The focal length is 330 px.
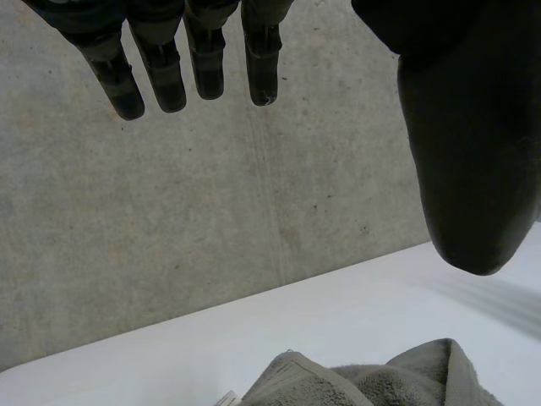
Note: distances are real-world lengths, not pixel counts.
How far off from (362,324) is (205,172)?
0.392 m

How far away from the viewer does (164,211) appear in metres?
0.636

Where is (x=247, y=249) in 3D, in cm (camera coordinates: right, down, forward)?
(-5.0, 9.2, 69.3)

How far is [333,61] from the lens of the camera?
27.58 inches

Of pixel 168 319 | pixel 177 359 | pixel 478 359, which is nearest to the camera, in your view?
pixel 478 359

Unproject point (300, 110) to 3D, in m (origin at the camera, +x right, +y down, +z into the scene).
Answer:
(0.061, -0.199, 0.692)

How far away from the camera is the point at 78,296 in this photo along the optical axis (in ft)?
1.997

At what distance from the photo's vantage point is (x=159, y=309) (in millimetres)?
653

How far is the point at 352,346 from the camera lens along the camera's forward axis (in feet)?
1.550

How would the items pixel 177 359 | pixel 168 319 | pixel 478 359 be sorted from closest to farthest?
1. pixel 478 359
2. pixel 177 359
3. pixel 168 319

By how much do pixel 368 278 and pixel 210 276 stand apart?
32.7 centimetres

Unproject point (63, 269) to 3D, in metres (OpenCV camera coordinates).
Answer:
(-0.376, 0.115, 0.597)

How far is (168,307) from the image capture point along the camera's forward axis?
0.658 meters

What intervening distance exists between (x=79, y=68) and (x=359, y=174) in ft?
1.919

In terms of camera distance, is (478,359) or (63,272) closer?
(478,359)

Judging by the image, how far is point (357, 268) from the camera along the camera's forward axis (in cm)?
74.3

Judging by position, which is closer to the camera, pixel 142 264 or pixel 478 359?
pixel 478 359

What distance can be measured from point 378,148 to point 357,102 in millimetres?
114

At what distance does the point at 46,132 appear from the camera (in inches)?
22.23

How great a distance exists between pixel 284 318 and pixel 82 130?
48.7cm

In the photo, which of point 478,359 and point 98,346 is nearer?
point 478,359

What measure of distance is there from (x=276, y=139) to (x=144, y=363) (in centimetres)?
47.0

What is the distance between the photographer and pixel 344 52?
0.706 meters
